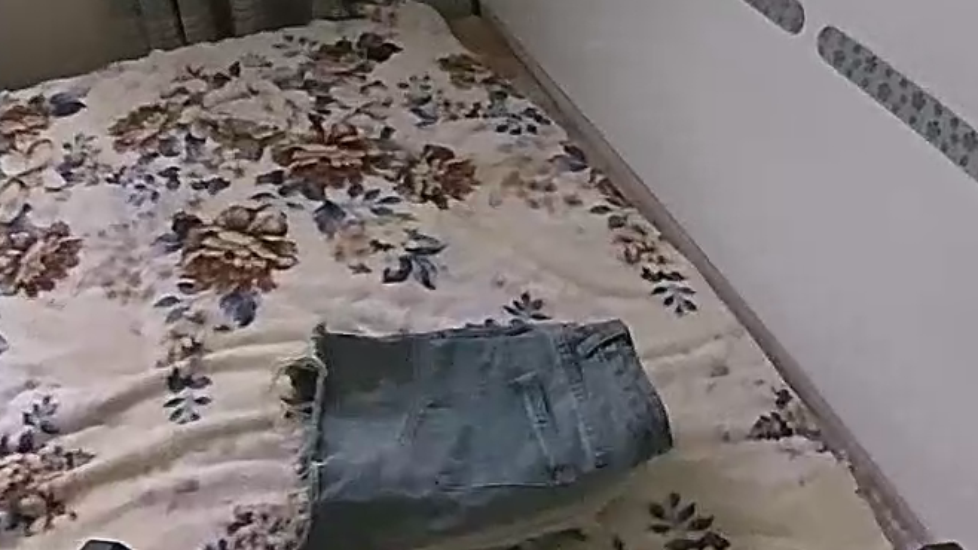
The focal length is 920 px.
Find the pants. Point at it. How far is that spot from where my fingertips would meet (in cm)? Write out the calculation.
Where the fingertips would meet: pixel (526, 546), depth ≈ 12.9 cm
Pants: pixel (470, 436), depth ≈ 81.6 cm
Ahead = object depth - fingertip depth = 81.6 - 12.9 = 68.7 cm
Right of the fingertips ≈ -4.4 cm
Down from the fingertips ≈ 9.2 cm
Distance = sqrt(ahead^2 + right^2 + down^2) = sqrt(68.7^2 + (-4.4)^2 + 9.2^2) = 69.5 cm
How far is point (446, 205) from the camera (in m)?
1.249
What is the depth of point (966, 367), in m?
0.806
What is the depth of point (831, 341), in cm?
98.8
